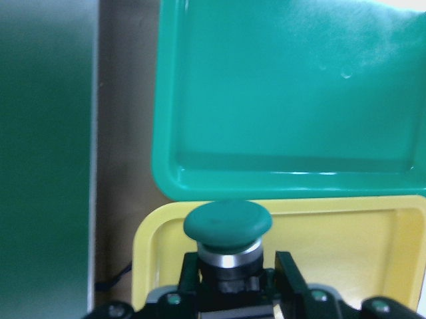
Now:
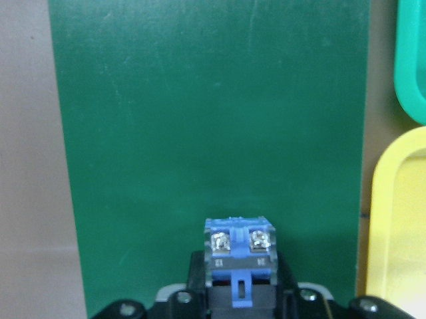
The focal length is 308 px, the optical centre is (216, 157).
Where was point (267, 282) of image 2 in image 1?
moved
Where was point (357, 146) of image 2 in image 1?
[85, 229]
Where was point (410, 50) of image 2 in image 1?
[164, 144]
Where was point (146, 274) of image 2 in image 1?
out of view
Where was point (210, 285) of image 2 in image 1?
moved
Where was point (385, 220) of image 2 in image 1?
[146, 272]
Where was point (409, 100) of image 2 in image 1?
[163, 181]
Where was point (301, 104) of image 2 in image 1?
[36, 196]
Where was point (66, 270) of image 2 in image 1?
out of view
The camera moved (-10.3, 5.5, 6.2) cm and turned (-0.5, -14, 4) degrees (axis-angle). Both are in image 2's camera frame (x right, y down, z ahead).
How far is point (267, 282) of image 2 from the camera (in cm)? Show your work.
In image 1: it moved, so can't triangulate
Depth ≈ 12.9 cm
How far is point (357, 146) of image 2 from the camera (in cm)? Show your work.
In image 1: (85, 229)
Lens distortion: small
With the camera's turn undone = (85, 229) rotated by (0.5, 14, -4) degrees = (172, 227)
Parallax in x = 172 - 357 = -185 px
Pixels from centre = 172 - 216 = -44 px
Depth = (focal length · move right - pixels from centre · move ahead) / parallax = (308 · (-10.3) - (-44) · 6.2) / (-185) = (-3172.4 - (-272.8)) / (-185) = -2899.6 / (-185) = 15.7 cm
